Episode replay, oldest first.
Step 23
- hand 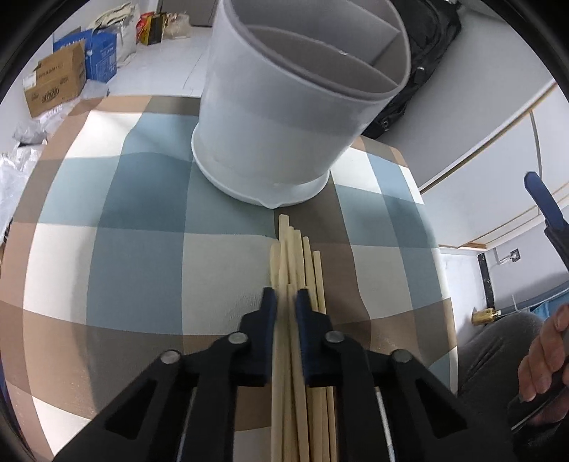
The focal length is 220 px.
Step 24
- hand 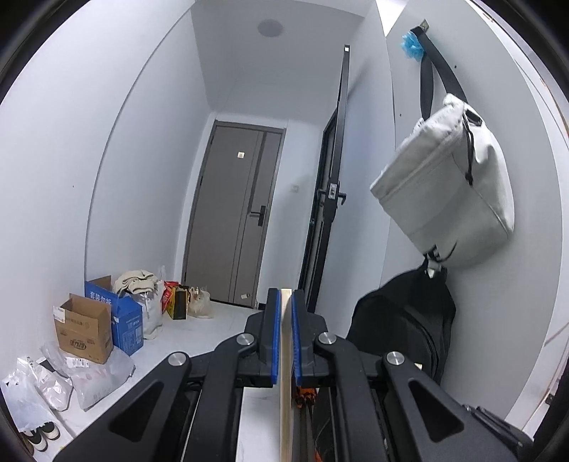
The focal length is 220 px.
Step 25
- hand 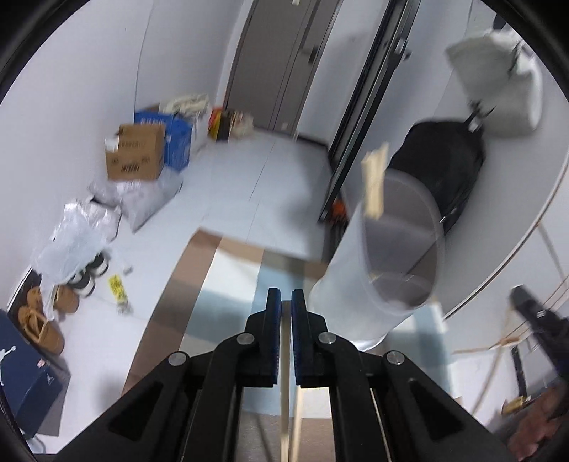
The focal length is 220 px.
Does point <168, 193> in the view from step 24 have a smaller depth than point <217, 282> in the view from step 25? No
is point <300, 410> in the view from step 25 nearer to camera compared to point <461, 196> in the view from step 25 Yes
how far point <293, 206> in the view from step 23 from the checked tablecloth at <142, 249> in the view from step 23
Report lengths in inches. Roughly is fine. 5
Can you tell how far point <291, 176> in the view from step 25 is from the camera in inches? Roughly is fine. 58
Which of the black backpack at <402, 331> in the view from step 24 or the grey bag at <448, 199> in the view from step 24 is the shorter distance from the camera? grey bag
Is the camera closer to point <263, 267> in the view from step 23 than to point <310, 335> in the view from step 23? No
